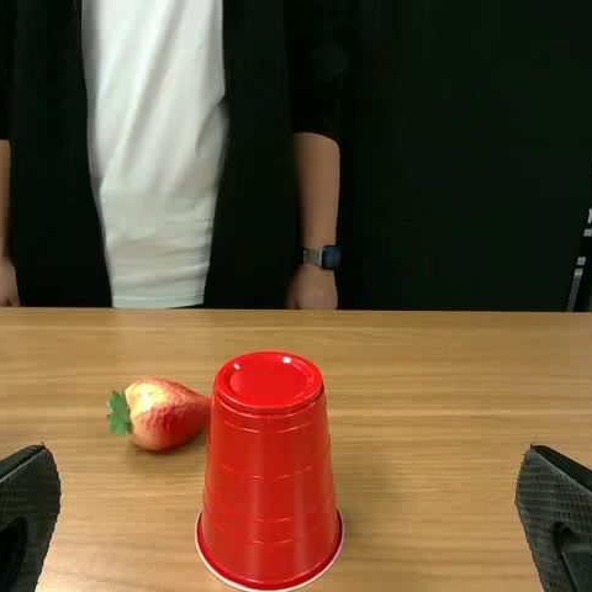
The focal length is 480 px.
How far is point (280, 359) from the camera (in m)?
0.295
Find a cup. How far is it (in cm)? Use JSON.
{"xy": [270, 524], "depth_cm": 26.9}
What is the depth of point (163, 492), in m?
0.343
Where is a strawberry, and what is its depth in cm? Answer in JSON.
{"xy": [163, 413], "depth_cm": 36.3}
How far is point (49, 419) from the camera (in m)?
0.419
